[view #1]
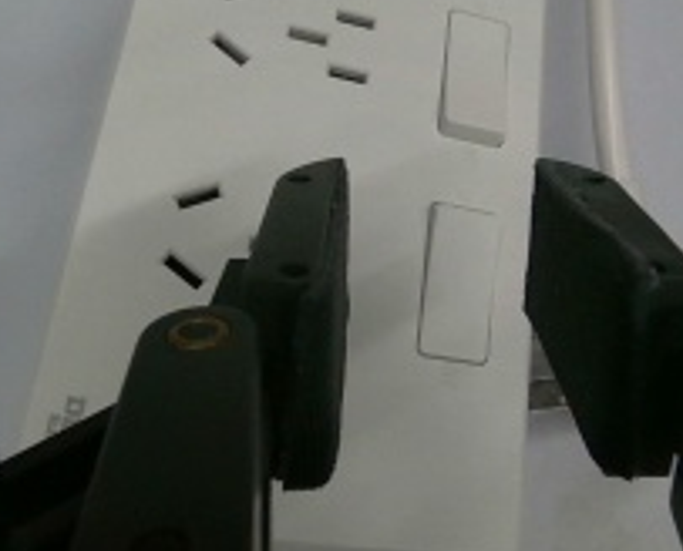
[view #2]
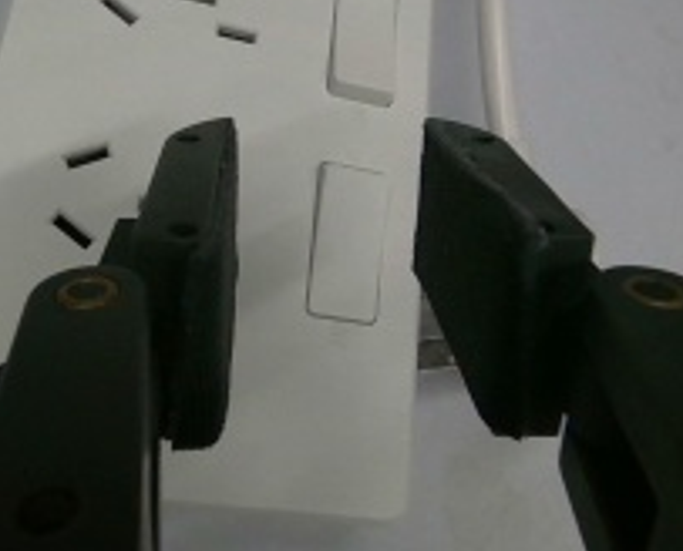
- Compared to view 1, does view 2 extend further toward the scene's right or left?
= right
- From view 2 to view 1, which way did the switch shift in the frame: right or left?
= right
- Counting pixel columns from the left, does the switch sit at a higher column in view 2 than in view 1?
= no
